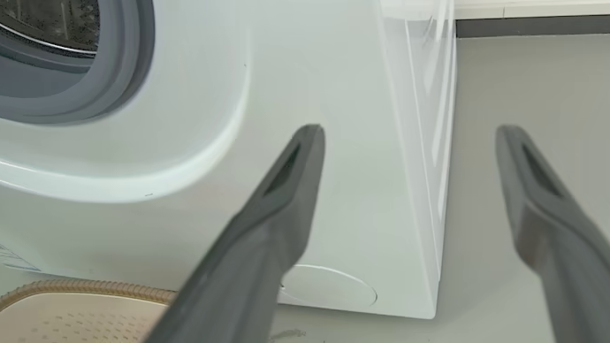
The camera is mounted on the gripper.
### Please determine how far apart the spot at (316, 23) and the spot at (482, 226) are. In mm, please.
around 448 mm

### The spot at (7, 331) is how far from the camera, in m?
around 0.53 m

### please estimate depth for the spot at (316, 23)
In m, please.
around 0.22 m

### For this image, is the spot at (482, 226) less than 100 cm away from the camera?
yes

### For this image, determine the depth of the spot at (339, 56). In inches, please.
around 9 in

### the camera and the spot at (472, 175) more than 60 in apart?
no

